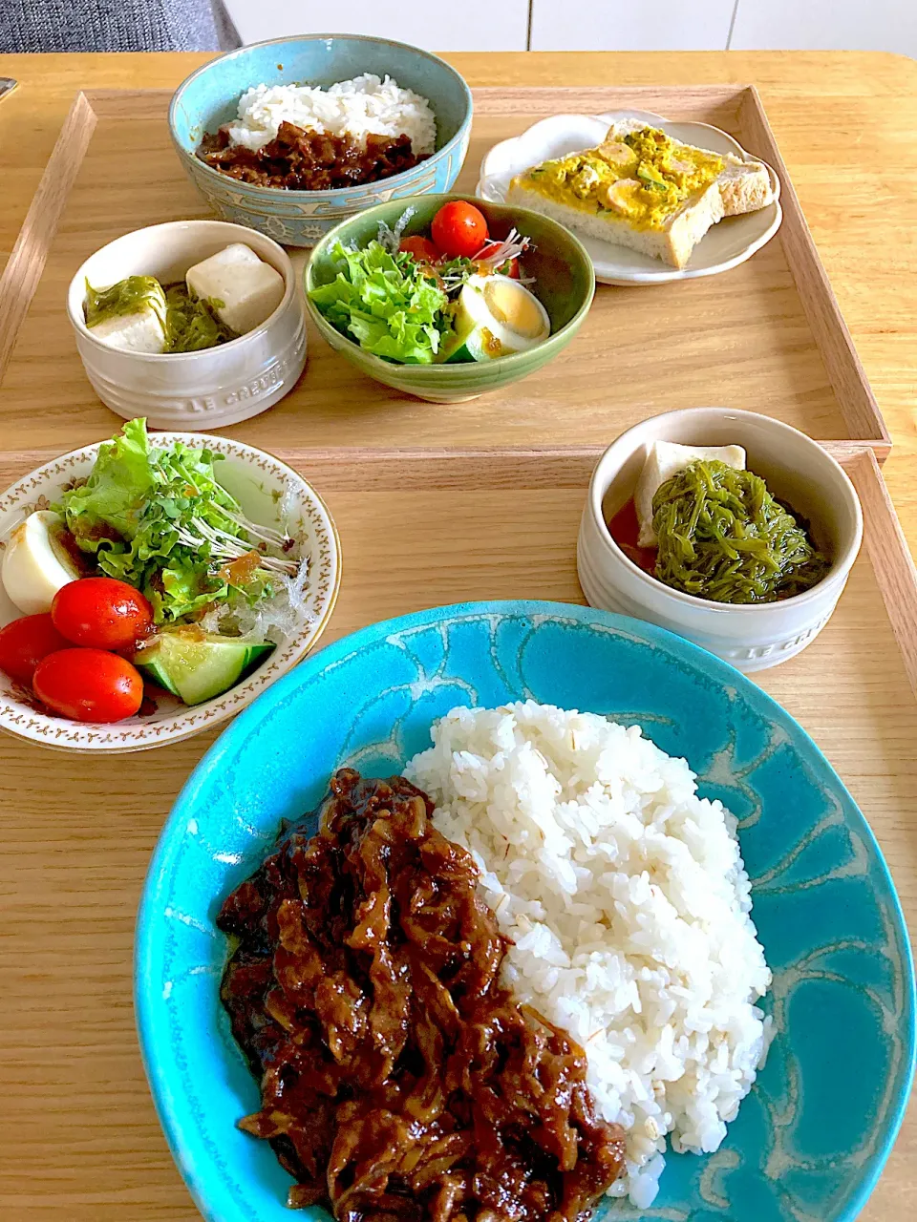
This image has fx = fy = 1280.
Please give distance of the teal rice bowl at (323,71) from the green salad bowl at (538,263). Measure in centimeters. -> 20.3 centimeters
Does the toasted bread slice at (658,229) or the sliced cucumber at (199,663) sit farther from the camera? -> The toasted bread slice is deeper.
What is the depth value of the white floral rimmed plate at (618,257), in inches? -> The camera is 26.4 inches from the white floral rimmed plate at (618,257).
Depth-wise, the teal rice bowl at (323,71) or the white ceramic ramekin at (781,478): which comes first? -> The white ceramic ramekin is closer to the camera.
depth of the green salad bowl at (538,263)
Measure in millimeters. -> About 634 millimeters.
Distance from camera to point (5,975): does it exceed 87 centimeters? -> no
